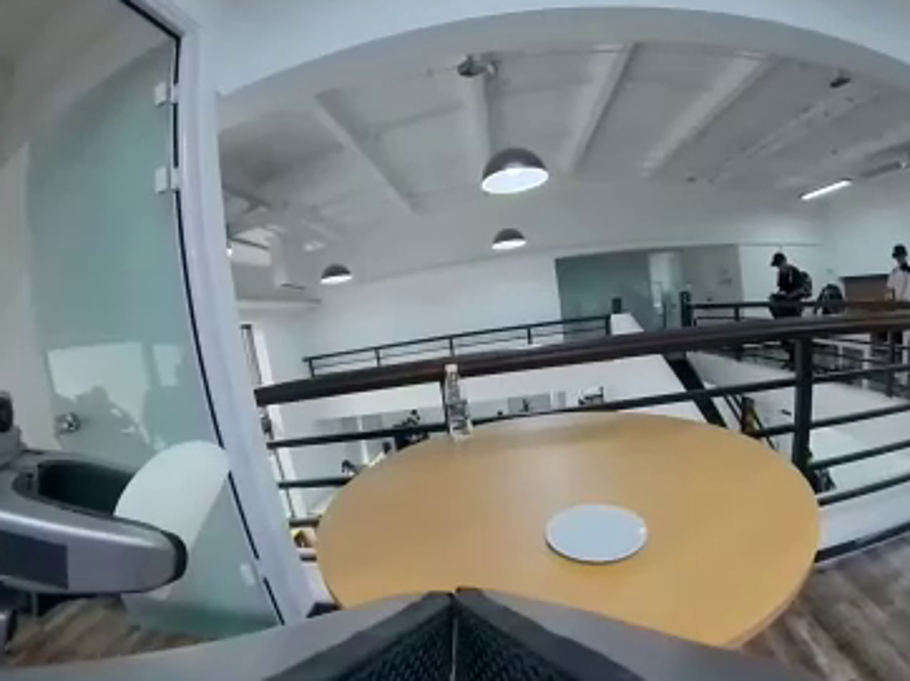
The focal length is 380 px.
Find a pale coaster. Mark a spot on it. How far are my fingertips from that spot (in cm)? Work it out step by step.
Where the fingertips would meet: pixel (440, 576), depth ≈ 10.7 cm
Pale coaster: pixel (594, 533), depth ≈ 54.3 cm
Forward = object depth - fingertip depth = 54.3 - 10.7 = 43.6 cm
Right of the fingertips ≈ 20.6 cm
Down from the fingertips ≈ 15.5 cm
Straight-line distance = √(forward² + right² + down²) = √(43.6² + 20.6² + 15.5²) = 50.7 cm
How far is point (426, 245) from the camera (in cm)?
638.7
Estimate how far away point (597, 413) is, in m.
1.207
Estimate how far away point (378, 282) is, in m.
6.583
